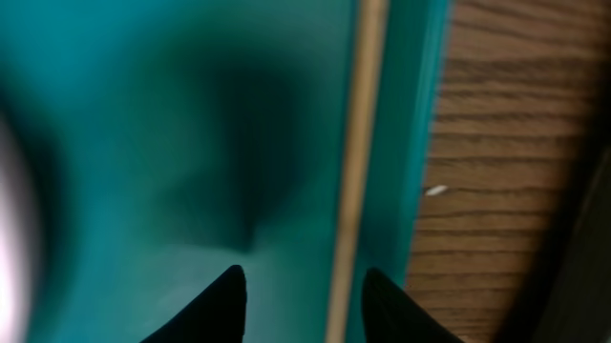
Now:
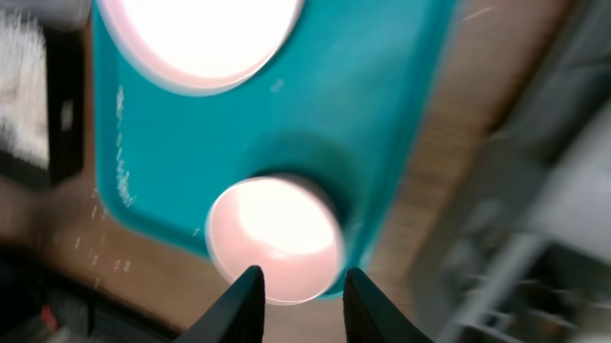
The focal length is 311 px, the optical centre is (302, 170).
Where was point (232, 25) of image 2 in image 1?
out of view
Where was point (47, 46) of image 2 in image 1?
out of view
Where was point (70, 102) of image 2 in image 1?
out of view
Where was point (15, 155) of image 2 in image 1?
out of view
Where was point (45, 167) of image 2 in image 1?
out of view
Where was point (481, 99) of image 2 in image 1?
[495, 294]
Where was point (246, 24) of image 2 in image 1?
out of view
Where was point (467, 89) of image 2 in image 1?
[471, 284]
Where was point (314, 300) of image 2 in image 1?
out of view
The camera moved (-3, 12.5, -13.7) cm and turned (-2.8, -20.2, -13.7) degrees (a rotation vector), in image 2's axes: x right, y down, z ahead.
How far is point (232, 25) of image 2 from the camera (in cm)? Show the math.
Match in image 1: out of view, so can't triangulate
Depth ≈ 26.9 cm
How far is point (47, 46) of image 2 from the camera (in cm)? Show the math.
Match in image 1: out of view, so can't triangulate
Depth ≈ 29.3 cm
